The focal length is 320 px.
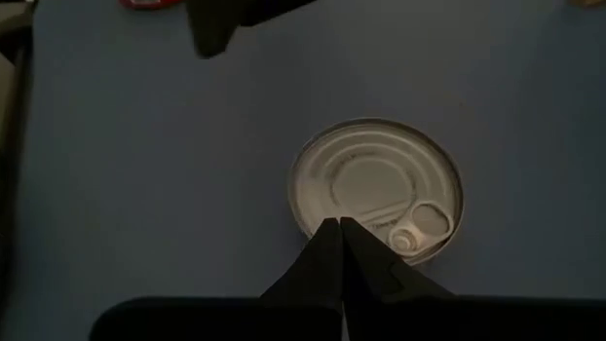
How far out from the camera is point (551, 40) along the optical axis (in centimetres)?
26.2

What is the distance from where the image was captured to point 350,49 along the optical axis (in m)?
0.267

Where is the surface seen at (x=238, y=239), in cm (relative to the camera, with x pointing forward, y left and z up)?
(18.1, 3.7, -3.9)

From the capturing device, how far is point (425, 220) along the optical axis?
14.2 cm

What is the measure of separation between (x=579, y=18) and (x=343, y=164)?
282 mm

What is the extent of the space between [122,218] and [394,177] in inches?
6.31

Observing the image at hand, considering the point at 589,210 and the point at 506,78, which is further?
the point at 506,78

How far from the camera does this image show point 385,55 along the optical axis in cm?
26.1

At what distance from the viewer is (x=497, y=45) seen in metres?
0.262

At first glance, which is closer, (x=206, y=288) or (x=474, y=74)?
(x=206, y=288)

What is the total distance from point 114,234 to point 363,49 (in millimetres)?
228

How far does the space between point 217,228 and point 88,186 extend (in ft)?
0.313

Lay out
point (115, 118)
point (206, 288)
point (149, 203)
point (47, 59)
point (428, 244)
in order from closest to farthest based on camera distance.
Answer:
point (428, 244) < point (206, 288) < point (149, 203) < point (115, 118) < point (47, 59)

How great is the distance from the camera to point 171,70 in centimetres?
26.5

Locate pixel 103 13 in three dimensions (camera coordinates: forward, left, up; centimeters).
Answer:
(31.8, 19.9, 15.7)

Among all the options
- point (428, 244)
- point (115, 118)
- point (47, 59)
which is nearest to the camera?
point (428, 244)

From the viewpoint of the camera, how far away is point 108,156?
0.219 meters

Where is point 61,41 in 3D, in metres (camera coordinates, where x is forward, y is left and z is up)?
(0.294, 0.223, 0.119)

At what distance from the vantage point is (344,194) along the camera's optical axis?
0.495 feet

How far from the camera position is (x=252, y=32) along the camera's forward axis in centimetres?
28.7

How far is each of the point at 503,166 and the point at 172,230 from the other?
0.207m

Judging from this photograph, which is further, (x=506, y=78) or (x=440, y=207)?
(x=506, y=78)

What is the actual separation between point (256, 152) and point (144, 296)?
0.106 metres
